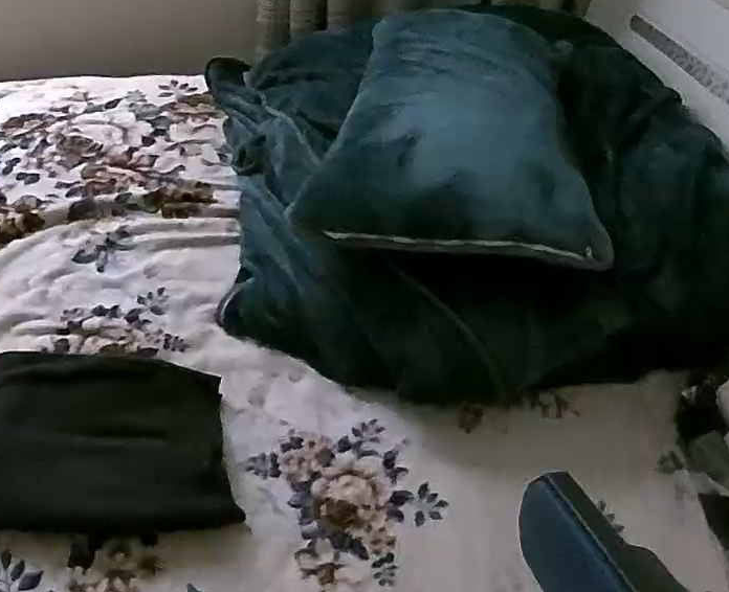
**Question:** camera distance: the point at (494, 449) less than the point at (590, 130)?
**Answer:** Yes.

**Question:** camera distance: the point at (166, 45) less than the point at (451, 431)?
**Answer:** No.

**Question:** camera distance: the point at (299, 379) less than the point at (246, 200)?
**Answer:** Yes.

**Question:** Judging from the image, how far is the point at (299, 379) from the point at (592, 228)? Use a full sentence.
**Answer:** From the point at (299, 379) to the point at (592, 228) it is 40.4cm.

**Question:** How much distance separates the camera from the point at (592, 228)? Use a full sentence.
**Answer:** The depth of the point at (592, 228) is 73.3cm.

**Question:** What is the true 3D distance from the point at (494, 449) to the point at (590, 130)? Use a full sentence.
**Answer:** The distance from the point at (494, 449) to the point at (590, 130) is 51.5cm.

